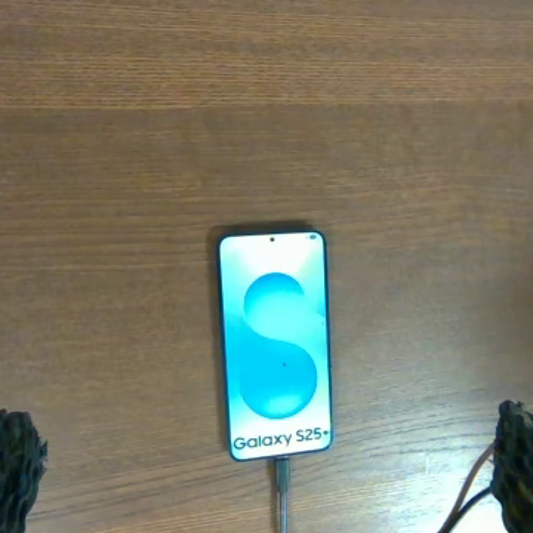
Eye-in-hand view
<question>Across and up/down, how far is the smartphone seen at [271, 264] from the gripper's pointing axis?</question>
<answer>Move the gripper 1 millimetre right and 70 millimetres down.</answer>
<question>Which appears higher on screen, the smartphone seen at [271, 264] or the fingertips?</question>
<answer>In the photo, the smartphone seen at [271, 264] appears higher than the fingertips.</answer>
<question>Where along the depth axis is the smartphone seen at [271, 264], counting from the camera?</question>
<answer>326 millimetres.</answer>
